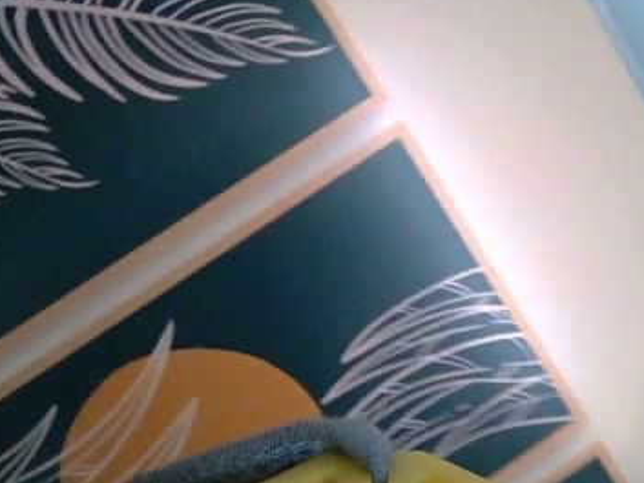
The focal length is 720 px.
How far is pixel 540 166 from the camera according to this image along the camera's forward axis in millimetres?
625

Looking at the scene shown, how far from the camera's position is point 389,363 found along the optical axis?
63.5 centimetres

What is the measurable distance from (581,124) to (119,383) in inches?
17.96

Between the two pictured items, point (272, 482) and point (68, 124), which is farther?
point (68, 124)

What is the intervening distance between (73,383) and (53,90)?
24.1 centimetres

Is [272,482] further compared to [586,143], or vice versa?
[586,143]

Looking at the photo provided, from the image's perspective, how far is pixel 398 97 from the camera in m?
0.607

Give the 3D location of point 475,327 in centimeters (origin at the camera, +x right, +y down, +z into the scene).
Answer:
(13.7, 7.6, 63.8)

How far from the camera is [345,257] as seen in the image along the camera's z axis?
2.035 feet

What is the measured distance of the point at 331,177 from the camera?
611 millimetres

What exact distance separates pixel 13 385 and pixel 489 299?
40.9 cm

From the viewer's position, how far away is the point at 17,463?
2.028 ft

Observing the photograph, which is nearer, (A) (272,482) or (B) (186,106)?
(A) (272,482)

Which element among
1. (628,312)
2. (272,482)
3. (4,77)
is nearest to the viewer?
(272,482)

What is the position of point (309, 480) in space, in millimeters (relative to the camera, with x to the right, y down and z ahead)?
(-1, 27, 83)

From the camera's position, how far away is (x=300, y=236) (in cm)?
61.5

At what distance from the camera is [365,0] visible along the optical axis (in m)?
0.595

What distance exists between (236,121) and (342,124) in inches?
3.46

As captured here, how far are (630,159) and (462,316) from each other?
20.7 centimetres

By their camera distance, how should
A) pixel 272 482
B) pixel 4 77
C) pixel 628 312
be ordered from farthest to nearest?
1. pixel 628 312
2. pixel 4 77
3. pixel 272 482

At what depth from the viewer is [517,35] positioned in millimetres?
609

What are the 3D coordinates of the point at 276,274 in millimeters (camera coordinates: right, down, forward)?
(-38, 28, 617)

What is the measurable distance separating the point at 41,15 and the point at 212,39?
0.439ft
